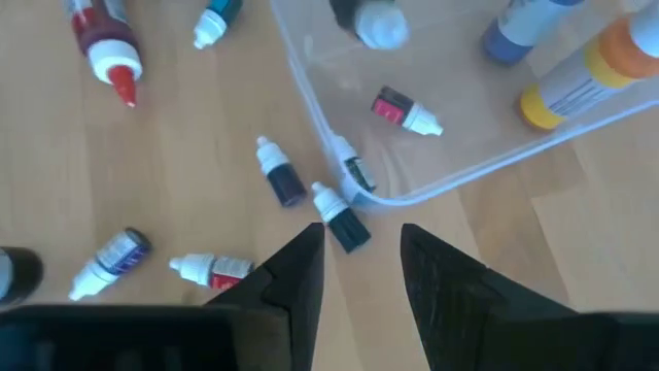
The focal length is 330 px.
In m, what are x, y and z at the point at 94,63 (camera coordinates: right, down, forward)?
(-0.148, -0.077, 0.208)

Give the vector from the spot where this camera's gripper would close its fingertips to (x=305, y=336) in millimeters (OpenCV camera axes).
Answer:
(-16, 17, -31)

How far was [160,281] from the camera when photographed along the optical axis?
7.98 inches

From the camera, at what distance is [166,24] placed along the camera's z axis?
24.7 cm

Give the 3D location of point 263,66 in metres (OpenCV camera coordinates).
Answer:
(-0.048, -0.087, 0.243)

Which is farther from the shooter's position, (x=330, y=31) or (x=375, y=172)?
(x=330, y=31)

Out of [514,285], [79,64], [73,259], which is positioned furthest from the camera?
[79,64]

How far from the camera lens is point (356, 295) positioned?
20.8cm

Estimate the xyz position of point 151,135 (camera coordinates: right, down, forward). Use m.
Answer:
(-0.120, -0.034, 0.225)

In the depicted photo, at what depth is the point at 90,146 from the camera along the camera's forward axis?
0.724 feet

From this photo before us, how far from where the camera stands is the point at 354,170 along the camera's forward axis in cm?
21.2

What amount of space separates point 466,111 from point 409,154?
0.184 ft

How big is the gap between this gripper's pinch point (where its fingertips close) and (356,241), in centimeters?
9.6

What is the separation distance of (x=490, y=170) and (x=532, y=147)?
0.04m

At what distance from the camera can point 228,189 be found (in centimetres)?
21.9

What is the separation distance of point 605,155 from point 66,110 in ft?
1.25

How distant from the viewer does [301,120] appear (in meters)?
0.23

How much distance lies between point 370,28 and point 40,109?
230 millimetres

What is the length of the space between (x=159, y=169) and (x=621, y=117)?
0.34 meters

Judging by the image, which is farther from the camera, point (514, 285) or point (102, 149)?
point (102, 149)

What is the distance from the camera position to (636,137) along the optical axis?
247mm

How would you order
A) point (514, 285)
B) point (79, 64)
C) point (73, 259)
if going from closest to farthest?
point (514, 285) → point (73, 259) → point (79, 64)

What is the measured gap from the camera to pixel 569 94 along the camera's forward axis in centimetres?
20.1

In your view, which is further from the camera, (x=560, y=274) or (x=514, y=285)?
(x=560, y=274)

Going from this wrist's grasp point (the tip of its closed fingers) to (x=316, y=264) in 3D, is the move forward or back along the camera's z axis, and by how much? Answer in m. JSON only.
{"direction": "back", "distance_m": 0.024}

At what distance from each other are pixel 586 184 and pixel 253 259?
236 mm

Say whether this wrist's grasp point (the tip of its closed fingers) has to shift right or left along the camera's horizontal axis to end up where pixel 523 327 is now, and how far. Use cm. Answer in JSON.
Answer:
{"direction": "right", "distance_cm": 1.9}
